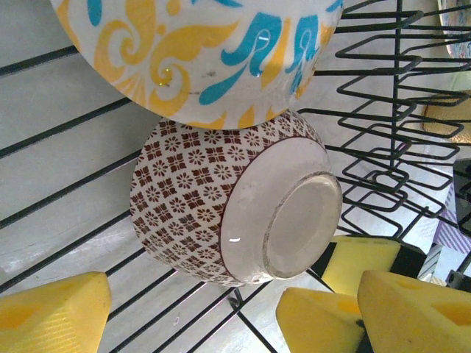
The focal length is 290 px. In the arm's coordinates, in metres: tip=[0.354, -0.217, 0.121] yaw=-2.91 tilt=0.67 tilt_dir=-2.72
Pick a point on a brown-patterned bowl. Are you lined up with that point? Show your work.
Brown-patterned bowl: pixel (236, 207)
Where the gripper would land, going straight down: (185, 245)
Gap right in the image ~ 0.014 m
Gap up in the image ~ 0.017 m
Image right, in the arm's axes = (cos(yaw), sin(yaw)) = (cos(-2.91), sin(-2.91)) = (-0.973, -0.230)
Image up, in the arm's axes = (-sin(yaw), cos(yaw)) = (0.230, -0.973)
Move = gap right * image right + gap up * image up = 0.014 * (-0.973, -0.230) + 0.017 * (0.230, -0.973) = (-0.010, -0.020) m
Target = tip + move = (0.354, -0.217) + (-0.010, -0.020) = (0.344, -0.237) m
Length of the move = sqrt((-0.010)**2 + (-0.020)**2) = 0.022 m
Lined up (within 0.02 m)? 0.022 >= 0.02, so no
